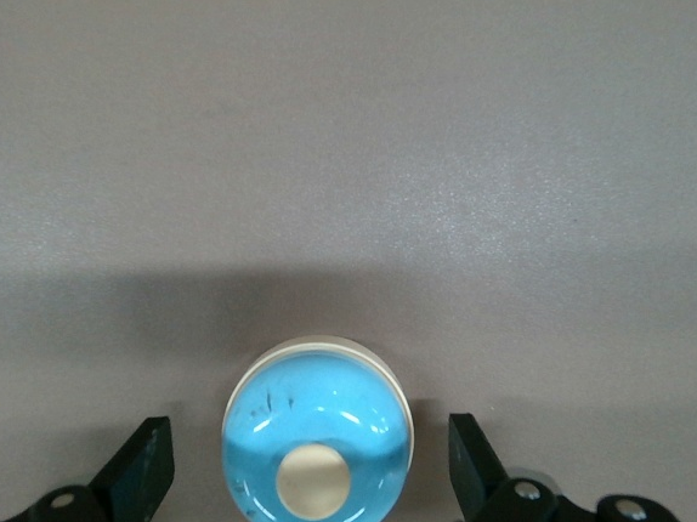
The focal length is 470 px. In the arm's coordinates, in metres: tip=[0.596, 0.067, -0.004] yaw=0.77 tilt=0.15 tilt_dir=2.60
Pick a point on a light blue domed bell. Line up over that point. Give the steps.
Light blue domed bell: pixel (318, 430)
Going straight down, the gripper lands at: (310, 424)
Offset right in the image ≈ 0.005 m
Offset up in the image ≈ 0.009 m
Image right, in the arm's axes = (cos(yaw), sin(yaw)) = (cos(0.77), sin(0.77)) = (0.718, 0.696)
Image up, in the arm's axes = (-sin(yaw), cos(yaw)) = (-0.696, 0.718)
Move = offset right × image right + offset up × image up = 0.005 × (0.718, 0.696) + 0.009 × (-0.696, 0.718) = (-0.003, 0.010) m
Goal = tip + move = (0.596, 0.067) + (-0.003, 0.010) = (0.593, 0.077) m
Distance to move = √((-0.003)² + 0.010²) = 0.010 m
Lined up already (within 0.02 m)? 0.010 < 0.02, so yes
